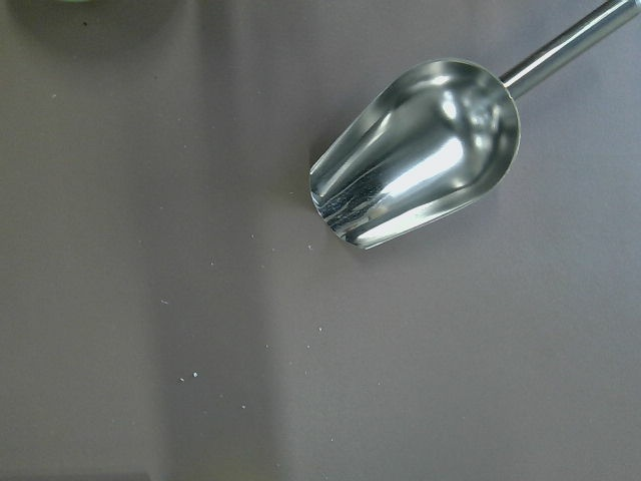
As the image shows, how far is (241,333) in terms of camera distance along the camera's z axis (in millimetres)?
354

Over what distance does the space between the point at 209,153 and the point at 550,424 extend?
0.331 m

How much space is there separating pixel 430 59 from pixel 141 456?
0.374 metres

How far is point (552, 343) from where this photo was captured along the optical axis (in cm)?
35.1

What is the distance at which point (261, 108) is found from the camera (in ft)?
1.133

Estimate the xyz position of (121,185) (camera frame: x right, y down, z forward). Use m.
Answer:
(-0.151, -0.040, 0.350)

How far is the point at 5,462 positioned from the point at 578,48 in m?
0.513

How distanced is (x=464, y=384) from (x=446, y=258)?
0.098m

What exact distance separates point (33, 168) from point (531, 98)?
1.235 feet

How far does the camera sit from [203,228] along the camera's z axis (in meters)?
0.351

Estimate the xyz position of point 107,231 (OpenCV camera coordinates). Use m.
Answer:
(-0.163, -0.005, 0.352)

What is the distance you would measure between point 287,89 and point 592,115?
8.90 inches

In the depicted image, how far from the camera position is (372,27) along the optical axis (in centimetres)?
34.1

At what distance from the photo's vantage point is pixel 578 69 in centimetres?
34.0

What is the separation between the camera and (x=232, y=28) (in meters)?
0.343

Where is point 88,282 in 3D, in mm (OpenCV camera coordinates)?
(-178, 33, 354)

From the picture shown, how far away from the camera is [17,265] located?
0.354m

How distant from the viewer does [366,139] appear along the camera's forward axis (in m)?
0.318
